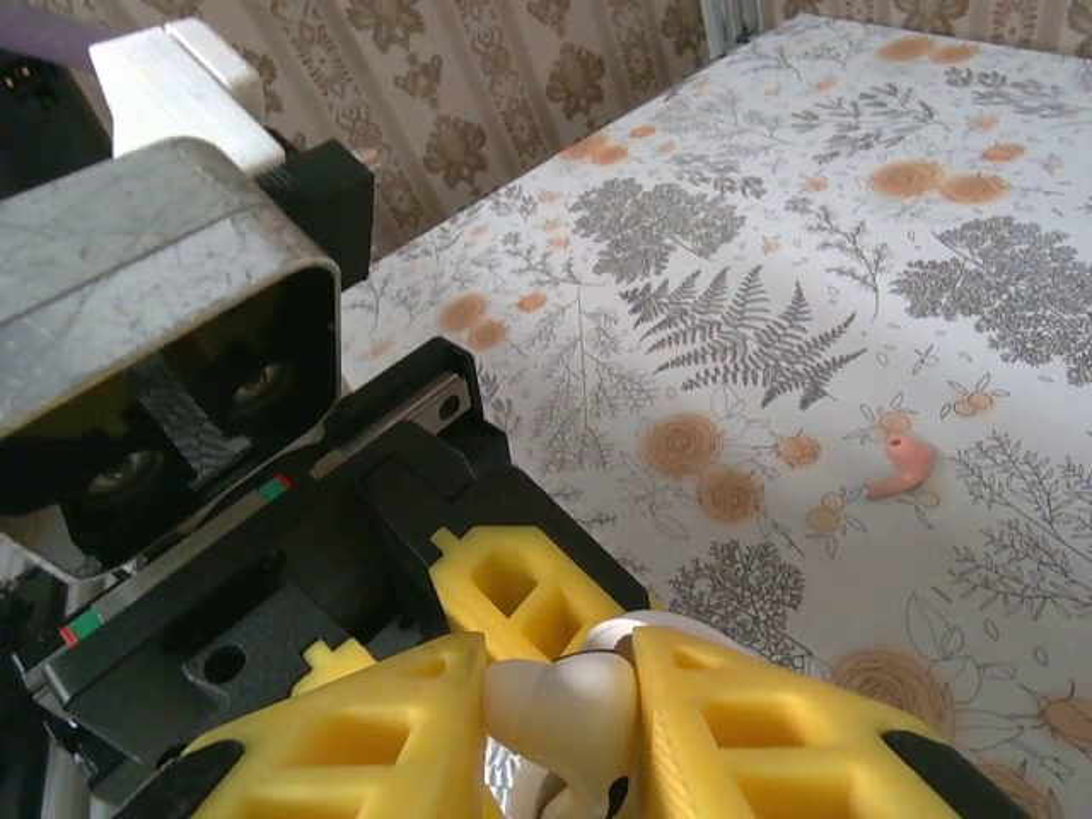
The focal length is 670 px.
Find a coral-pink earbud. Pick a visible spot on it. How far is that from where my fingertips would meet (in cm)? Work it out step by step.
Where the fingertips would meet: at (559, 662), depth ≈ 9.3 cm
Coral-pink earbud: at (911, 456), depth ≈ 27.7 cm
Ahead = object depth - fingertip depth = 27.7 - 9.3 = 18.4 cm
Right of the fingertips ≈ 15.0 cm
Down from the fingertips ≈ -1.6 cm
Straight-line distance = sqrt(ahead^2 + right^2 + down^2) = sqrt(18.4^2 + 15.0^2 + (-1.6)^2) = 23.8 cm
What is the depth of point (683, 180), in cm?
50.6
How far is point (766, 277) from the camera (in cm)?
40.1
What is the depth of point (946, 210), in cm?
38.6
